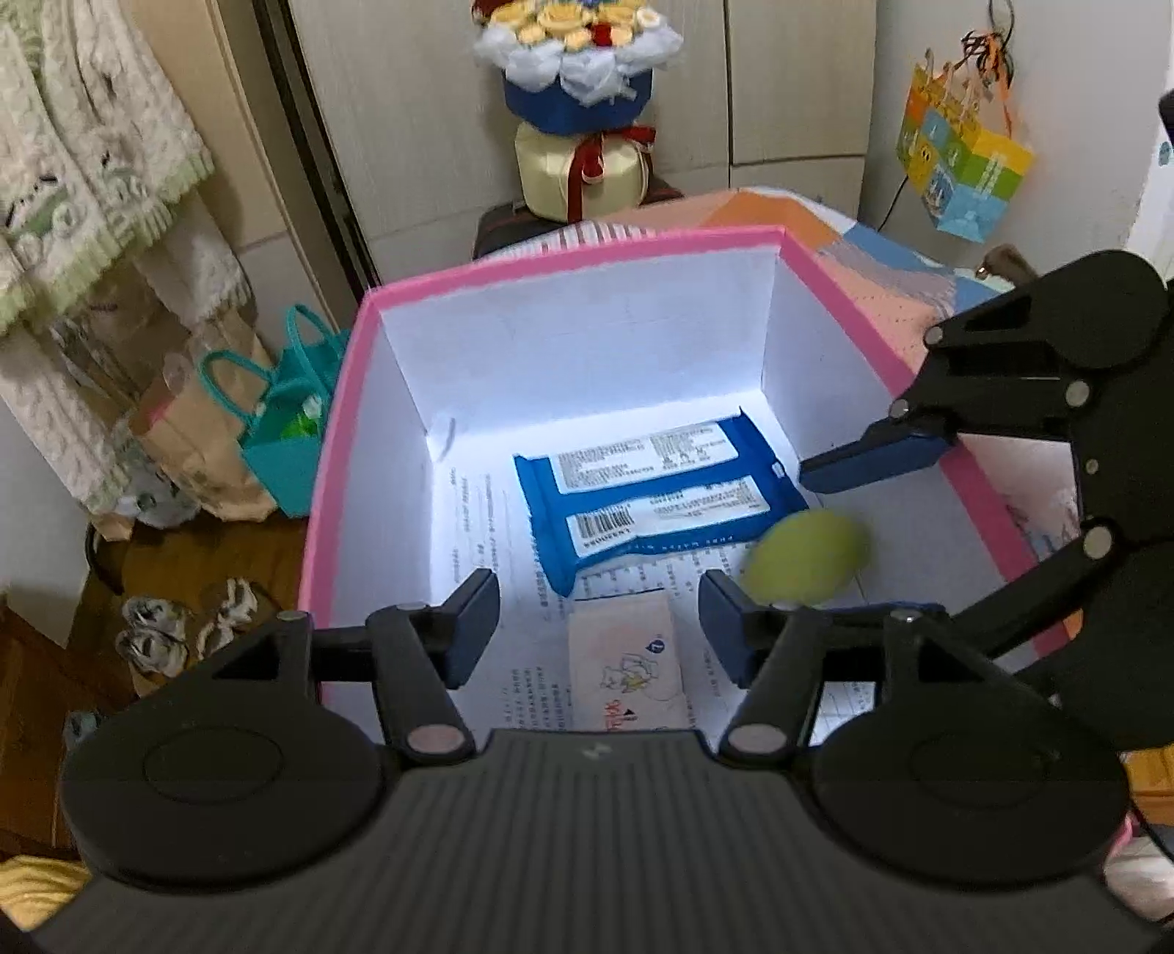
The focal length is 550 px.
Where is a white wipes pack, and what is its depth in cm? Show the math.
Position in the image: (628, 679)
Edges: (569, 671), (679, 658)
Span in pixels = sqrt((679 - 569)^2 + (671 - 658)^2) = 111 px
Physical span: about 4.3 cm
Depth = focal length * physical span / span in pixels = 550 * 4.3 / 111 = 21.3 cm
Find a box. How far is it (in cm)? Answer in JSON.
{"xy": [323, 470], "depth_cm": 16.3}
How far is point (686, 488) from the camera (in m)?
0.25
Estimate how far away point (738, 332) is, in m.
0.28
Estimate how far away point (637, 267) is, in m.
0.24
